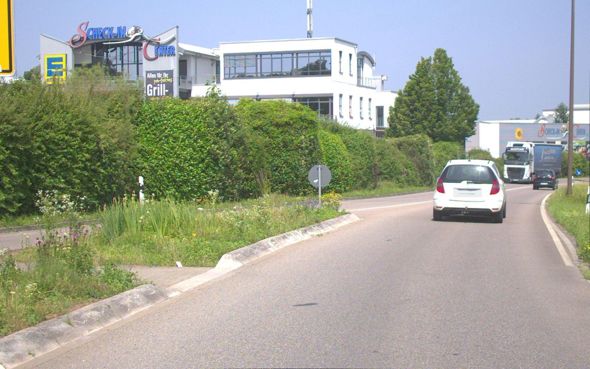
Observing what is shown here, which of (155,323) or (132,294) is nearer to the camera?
(155,323)

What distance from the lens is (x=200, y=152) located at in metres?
34.0

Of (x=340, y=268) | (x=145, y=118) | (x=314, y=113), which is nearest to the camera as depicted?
(x=340, y=268)

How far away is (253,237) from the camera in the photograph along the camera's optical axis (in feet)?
55.9

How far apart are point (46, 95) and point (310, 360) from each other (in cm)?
2038

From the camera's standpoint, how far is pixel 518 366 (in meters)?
7.92

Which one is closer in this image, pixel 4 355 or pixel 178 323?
pixel 4 355

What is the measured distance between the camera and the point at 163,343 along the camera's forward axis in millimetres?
8987

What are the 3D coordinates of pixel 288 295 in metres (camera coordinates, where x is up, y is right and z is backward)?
(-1.28, -0.06, -11.88)

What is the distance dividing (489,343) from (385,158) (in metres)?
46.2

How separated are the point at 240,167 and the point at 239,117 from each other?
5.64 ft

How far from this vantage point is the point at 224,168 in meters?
35.5

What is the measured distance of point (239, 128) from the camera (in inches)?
1459

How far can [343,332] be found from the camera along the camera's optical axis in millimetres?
9353

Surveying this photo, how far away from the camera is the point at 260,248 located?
16.5 metres

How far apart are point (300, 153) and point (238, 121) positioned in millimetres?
5744

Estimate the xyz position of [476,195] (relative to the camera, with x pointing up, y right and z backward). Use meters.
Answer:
(-0.36, 4.48, -25.78)

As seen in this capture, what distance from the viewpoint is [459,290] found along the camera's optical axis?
40.3 feet

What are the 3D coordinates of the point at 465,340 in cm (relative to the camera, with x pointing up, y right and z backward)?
(-135, 146, -894)

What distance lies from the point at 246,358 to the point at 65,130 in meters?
19.7

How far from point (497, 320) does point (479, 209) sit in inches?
633

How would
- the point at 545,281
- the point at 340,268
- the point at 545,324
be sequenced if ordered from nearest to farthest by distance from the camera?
the point at 545,324 < the point at 545,281 < the point at 340,268
